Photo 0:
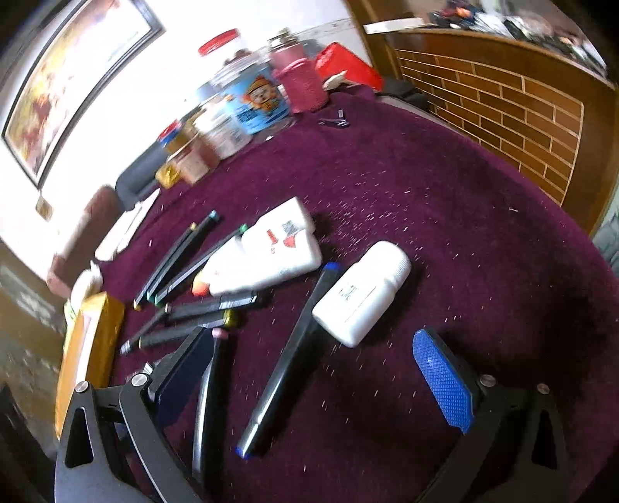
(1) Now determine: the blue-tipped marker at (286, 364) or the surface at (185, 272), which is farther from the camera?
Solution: The surface at (185, 272).
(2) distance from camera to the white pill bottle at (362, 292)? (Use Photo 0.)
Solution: 12.0cm.
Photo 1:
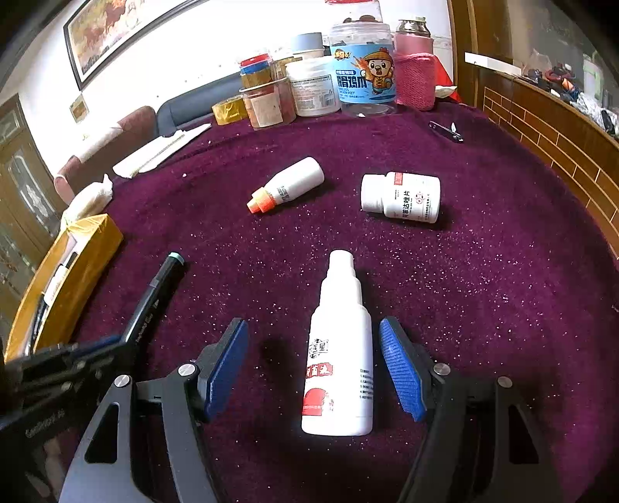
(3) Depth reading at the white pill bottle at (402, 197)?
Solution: 14.7cm.
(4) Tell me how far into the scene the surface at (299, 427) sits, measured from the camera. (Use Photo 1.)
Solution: 9.7cm.
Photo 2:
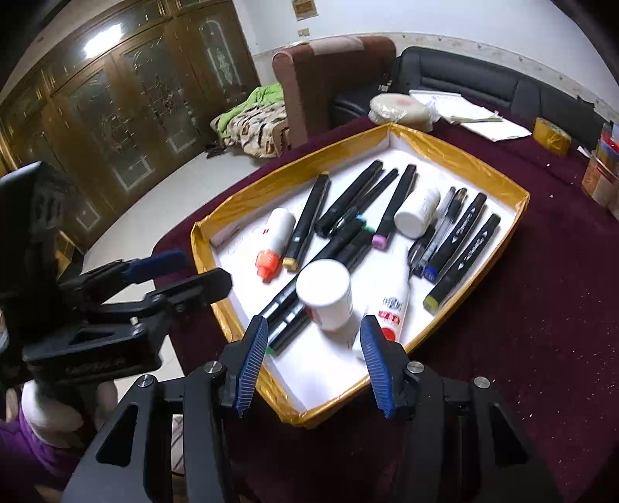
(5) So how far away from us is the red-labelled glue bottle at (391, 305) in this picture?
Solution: 15.2cm.
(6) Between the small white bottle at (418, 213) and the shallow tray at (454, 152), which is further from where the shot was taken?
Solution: The shallow tray.
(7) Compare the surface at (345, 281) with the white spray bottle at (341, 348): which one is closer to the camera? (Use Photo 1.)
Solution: The white spray bottle at (341, 348).
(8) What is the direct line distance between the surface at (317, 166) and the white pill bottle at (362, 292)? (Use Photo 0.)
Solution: 19.4cm.
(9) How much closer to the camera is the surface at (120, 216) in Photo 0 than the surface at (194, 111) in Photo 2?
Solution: 77.7cm.
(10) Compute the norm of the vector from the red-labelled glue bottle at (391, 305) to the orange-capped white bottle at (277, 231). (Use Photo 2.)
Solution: 12.6cm.
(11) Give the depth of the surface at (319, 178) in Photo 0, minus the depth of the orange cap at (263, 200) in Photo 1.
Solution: 5.8cm.
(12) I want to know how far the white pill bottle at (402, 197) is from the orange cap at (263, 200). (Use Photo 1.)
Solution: 11.0cm.
